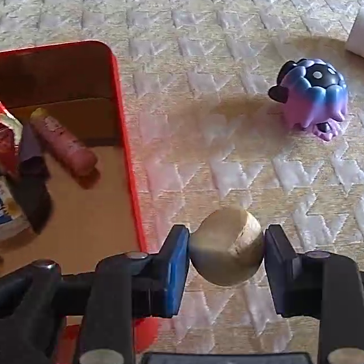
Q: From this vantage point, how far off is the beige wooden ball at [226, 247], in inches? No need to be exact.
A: Roughly 5 in
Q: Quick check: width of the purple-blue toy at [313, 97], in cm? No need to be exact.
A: Roughly 5 cm
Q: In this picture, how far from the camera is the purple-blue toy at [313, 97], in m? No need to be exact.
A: Roughly 0.28 m
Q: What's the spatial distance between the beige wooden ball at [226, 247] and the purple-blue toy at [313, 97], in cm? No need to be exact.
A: Roughly 17 cm
